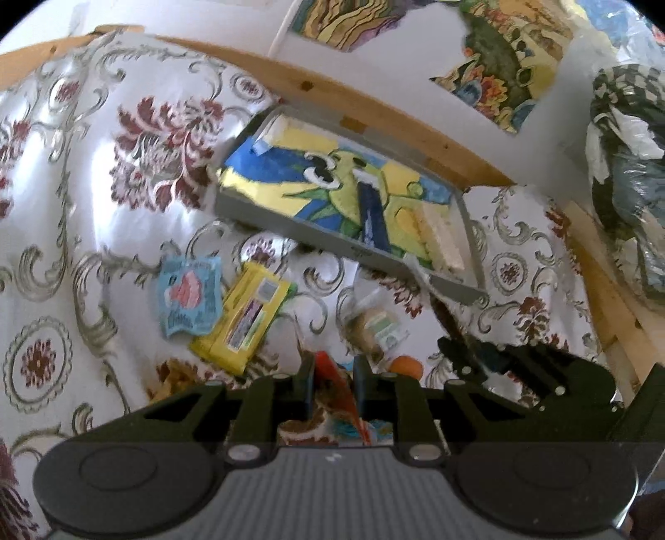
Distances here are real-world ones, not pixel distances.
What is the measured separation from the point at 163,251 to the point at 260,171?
0.168m

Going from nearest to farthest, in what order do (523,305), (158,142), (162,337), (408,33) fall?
(162,337), (158,142), (523,305), (408,33)

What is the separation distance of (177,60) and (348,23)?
0.327 meters

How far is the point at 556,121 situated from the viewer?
506 mm

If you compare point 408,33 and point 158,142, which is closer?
point 158,142

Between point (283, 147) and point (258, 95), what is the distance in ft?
0.329

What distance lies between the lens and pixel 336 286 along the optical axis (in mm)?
335

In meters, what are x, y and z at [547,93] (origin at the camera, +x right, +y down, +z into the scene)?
(0.479, -0.441, 0.464)

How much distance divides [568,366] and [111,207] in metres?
0.416

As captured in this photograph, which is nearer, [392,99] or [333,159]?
[333,159]

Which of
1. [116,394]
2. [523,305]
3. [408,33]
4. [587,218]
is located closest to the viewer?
[116,394]

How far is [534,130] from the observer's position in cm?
53.4

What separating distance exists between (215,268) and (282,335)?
9.6cm

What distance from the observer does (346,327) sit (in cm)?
33.6

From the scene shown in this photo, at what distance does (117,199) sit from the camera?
245 millimetres

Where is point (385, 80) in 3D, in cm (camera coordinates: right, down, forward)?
(9.8, -40.8, 50.1)

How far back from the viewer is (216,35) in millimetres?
419

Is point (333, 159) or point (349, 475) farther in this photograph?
point (333, 159)

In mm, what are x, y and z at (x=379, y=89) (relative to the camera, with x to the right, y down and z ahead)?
(87, -394, 513)

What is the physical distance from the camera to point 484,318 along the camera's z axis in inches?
15.95

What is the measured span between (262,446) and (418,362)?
0.945 feet

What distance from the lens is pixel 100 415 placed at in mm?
165

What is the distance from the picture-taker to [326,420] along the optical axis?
0.254 meters
